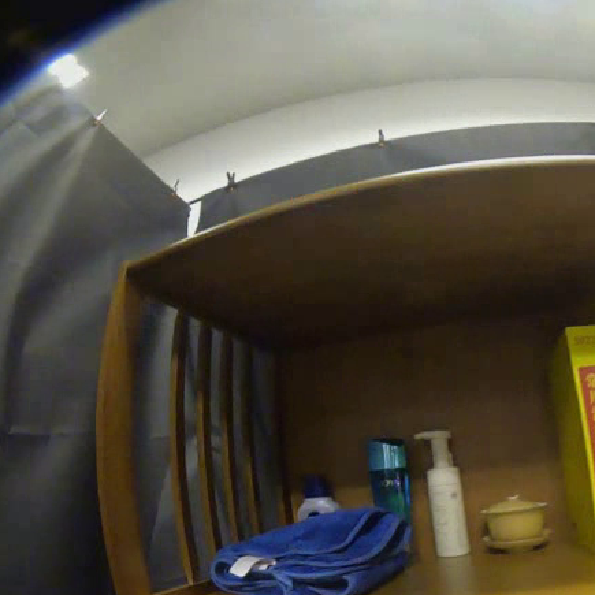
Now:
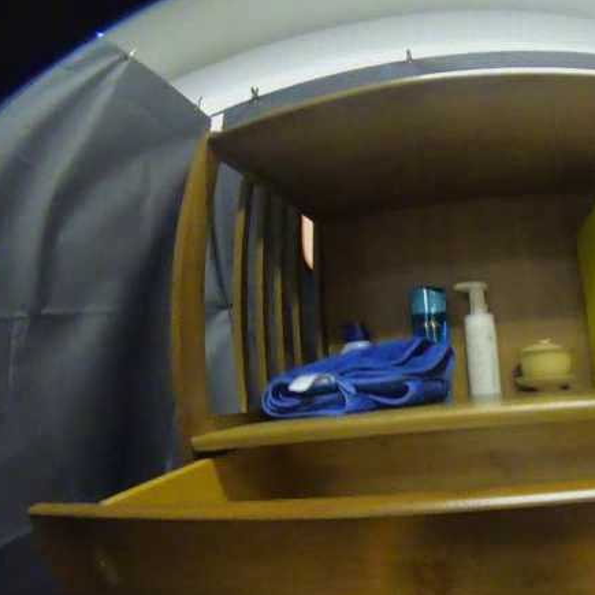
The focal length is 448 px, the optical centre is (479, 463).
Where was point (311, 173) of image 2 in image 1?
[250, 304]
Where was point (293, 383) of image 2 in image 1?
[234, 565]
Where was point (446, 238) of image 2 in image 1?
[408, 373]
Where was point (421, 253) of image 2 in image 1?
[382, 391]
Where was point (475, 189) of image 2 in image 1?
[434, 315]
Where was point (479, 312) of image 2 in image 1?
[442, 465]
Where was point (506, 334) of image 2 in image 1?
[474, 487]
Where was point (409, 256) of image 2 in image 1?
[369, 395]
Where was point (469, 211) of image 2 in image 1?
[430, 340]
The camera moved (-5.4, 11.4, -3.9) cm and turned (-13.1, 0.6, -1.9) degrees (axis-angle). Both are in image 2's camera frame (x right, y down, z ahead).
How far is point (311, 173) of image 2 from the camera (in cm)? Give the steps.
Match in image 1: (250, 304)
Lens distortion: too large to triangulate
Depth ≈ 45.0 cm
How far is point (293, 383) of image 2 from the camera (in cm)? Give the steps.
Match in image 1: (234, 565)
Lens distortion: too large to triangulate
Depth ≈ 44.2 cm
